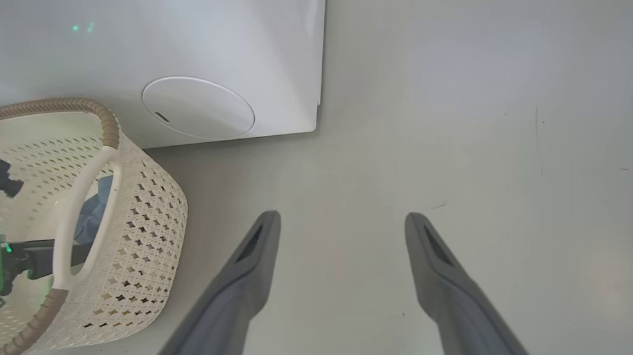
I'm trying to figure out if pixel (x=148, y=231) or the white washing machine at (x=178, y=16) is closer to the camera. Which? white washing machine at (x=178, y=16)
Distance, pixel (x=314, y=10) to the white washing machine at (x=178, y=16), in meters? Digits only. 0.188
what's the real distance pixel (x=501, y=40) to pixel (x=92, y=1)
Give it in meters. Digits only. 0.396
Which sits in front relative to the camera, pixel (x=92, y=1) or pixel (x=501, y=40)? pixel (x=92, y=1)
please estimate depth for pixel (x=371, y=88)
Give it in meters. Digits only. 0.369
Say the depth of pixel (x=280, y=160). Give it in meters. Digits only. 0.365
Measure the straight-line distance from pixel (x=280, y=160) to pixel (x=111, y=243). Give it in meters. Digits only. 0.180
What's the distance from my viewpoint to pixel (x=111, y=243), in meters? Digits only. 0.246
